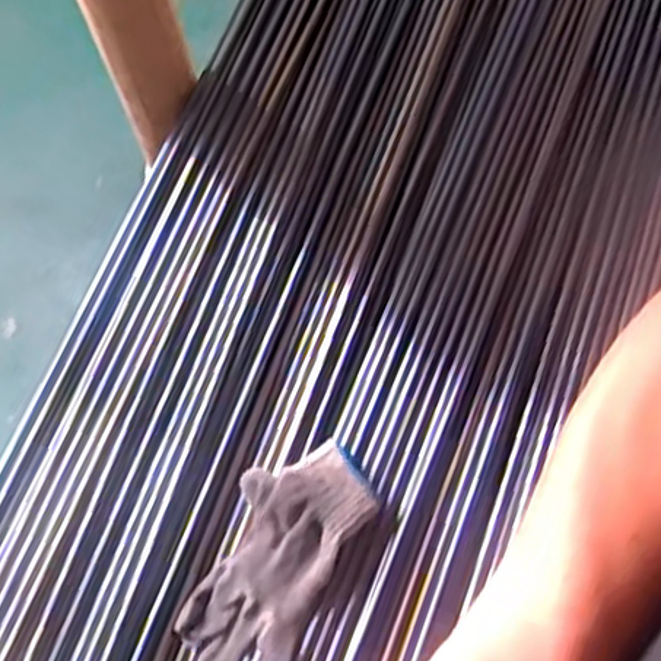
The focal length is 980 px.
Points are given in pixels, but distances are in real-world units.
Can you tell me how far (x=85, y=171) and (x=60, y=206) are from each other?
3.21 inches

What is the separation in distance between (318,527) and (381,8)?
640mm

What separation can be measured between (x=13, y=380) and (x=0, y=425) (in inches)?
3.19

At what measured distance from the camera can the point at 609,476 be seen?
1.335 feet

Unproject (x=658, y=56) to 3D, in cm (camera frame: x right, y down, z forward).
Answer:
(38.2, -31.9, 111.1)

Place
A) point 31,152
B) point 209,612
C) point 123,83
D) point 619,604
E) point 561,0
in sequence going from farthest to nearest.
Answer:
point 31,152 > point 561,0 > point 123,83 > point 209,612 > point 619,604

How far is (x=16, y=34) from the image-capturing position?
1757 millimetres

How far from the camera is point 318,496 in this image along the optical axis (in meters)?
0.83

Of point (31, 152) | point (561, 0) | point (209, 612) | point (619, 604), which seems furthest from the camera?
point (31, 152)

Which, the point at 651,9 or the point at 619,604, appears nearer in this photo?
the point at 619,604

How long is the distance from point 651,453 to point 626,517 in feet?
0.09

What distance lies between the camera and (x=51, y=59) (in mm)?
1764

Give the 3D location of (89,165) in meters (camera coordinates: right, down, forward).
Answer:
(-0.459, -0.315, 1.893)

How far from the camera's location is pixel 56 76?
5.835ft

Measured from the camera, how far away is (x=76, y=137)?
1847 millimetres

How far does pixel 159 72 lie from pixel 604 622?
775mm

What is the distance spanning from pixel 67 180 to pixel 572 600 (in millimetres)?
1646

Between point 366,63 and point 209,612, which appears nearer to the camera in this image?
point 209,612

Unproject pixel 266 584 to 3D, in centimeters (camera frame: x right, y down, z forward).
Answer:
(-5.1, 20.5, 81.0)

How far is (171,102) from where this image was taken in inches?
41.40

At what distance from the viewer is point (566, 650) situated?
0.41 meters

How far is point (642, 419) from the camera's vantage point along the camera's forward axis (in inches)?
15.97

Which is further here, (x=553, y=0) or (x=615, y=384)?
(x=553, y=0)
